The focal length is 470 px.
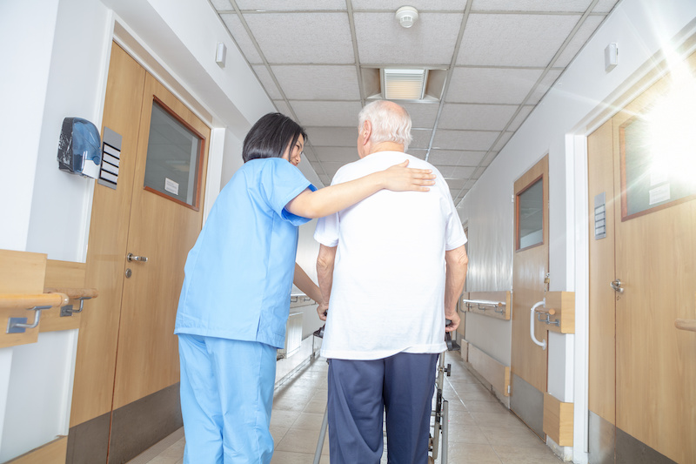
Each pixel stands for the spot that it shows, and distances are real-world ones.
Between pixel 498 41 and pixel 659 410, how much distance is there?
2.36 metres

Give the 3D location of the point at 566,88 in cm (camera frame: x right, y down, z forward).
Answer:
(158, -103, 336)

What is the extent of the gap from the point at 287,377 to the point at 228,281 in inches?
162

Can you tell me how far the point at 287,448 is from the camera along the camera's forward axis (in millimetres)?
2902

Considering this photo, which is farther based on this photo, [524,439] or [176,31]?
[524,439]

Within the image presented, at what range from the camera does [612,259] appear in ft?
9.09

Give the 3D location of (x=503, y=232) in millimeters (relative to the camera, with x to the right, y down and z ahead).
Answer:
(1719, 0, 5160)

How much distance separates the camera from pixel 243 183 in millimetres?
1405

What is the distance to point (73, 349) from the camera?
6.37 feet

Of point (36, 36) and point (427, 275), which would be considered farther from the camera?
point (36, 36)

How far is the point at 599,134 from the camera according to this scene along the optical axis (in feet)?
9.94

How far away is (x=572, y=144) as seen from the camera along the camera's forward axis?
10.9ft

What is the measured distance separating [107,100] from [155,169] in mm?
604

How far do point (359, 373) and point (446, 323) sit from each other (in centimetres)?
57

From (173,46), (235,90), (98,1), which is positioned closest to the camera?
(98,1)

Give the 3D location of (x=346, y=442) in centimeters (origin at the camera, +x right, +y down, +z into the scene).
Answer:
(0, 59, 130)

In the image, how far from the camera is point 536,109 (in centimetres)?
407

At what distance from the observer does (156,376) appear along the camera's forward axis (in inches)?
113

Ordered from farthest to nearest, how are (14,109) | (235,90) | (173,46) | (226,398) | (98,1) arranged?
(235,90) > (173,46) > (98,1) > (14,109) > (226,398)

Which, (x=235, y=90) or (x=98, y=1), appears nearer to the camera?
(x=98, y=1)

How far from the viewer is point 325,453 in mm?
2871

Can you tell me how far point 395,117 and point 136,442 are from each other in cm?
229

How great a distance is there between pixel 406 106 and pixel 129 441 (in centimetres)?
336
